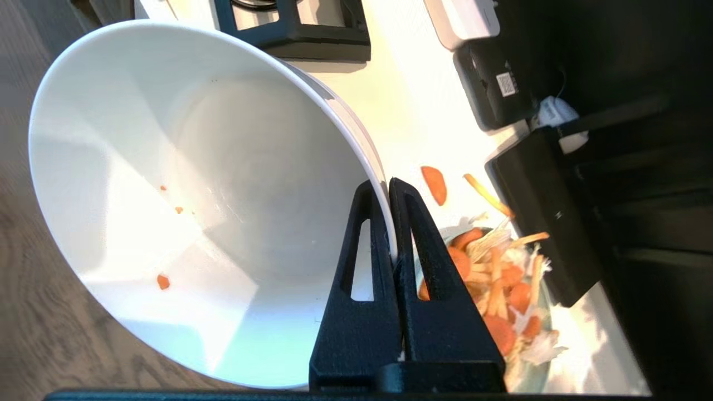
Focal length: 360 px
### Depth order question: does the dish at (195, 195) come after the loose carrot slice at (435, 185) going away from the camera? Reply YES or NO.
NO

